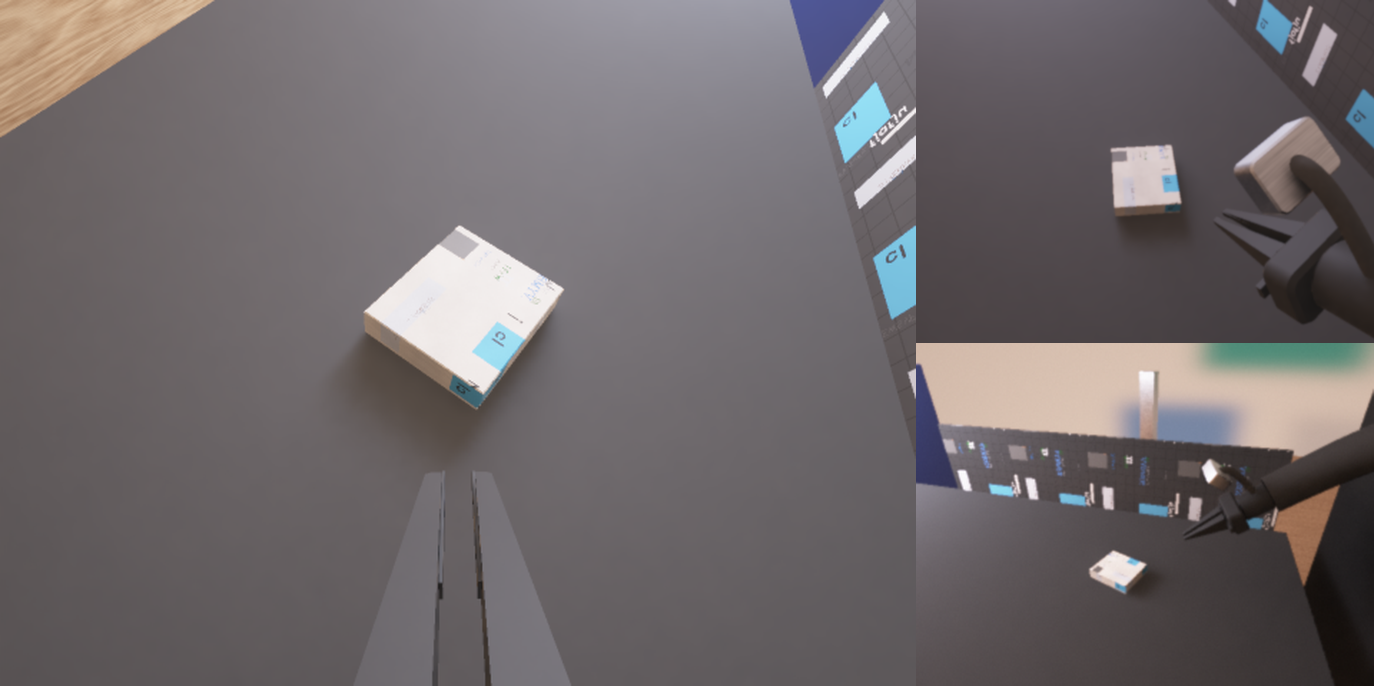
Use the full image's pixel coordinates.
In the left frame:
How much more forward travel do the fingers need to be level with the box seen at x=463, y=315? 159 mm more.
